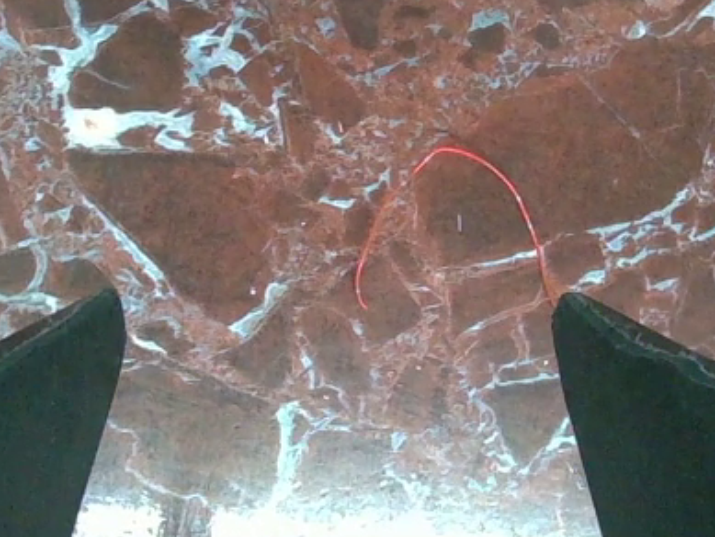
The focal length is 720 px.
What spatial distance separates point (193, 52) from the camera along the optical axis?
11.25 inches

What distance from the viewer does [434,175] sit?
0.31m

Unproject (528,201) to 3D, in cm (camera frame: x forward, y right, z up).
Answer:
(31.6, 7.5, 3.0)

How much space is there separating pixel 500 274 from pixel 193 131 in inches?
5.70

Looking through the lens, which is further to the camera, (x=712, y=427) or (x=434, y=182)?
(x=434, y=182)

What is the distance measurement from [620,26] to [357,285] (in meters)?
0.17

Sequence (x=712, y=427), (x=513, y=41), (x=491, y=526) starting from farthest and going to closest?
1. (x=491, y=526)
2. (x=513, y=41)
3. (x=712, y=427)

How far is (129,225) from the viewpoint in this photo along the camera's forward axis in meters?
0.29

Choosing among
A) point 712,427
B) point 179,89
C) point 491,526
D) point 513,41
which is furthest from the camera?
point 491,526

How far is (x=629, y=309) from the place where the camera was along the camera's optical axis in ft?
1.08

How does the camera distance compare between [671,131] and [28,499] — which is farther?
[671,131]

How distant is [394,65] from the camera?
0.985 ft

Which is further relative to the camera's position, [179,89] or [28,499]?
[179,89]

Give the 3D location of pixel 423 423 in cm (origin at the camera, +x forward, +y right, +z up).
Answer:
(31.8, 2.9, -6.7)

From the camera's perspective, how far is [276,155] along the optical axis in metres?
0.30

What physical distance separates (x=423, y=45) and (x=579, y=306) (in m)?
0.20

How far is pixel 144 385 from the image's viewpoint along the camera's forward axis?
29.6 centimetres

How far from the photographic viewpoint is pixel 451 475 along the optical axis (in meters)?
0.32

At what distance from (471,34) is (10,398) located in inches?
10.11

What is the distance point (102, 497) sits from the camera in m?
0.30

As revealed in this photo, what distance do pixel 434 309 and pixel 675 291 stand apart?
0.11m

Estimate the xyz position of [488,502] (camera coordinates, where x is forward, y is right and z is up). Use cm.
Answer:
(32.7, 5.7, -10.3)

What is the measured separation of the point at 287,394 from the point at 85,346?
7.28 inches
